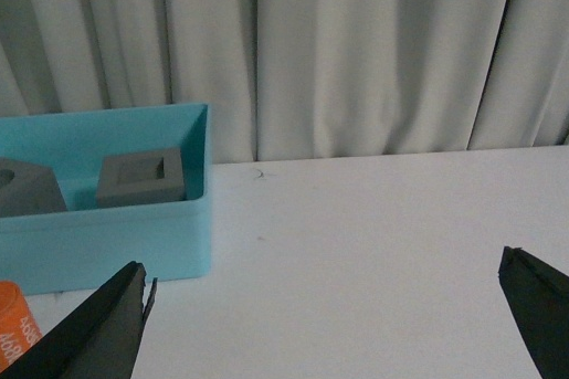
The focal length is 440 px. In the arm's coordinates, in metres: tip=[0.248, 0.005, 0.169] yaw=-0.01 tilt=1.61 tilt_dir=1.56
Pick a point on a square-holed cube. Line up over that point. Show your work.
Square-holed cube: at (138, 178)
Where the gripper would land: below the picture
Offset right in the picture: about -0.157 m
Offset up in the picture: about 0.336 m
Picture right, in the arm's axes = (cos(yaw), sin(yaw)) = (cos(-0.01), sin(-0.01)) = (1.000, -0.010)
Picture up, in the arm's axes = (-sin(yaw), cos(yaw)) = (0.010, 1.000)
Move = offset right * picture right + offset up * picture up = -0.157 * (1.000, -0.010) + 0.336 * (0.010, 1.000) = (-0.154, 0.338) m
Goal = tip + move = (0.248, 0.005) + (-0.154, 0.338) = (0.094, 0.343) m
Distance to move = sqrt((-0.154)^2 + 0.338^2) = 0.371 m
Already lined up (within 0.02 m)? 0.371 >= 0.02, so no
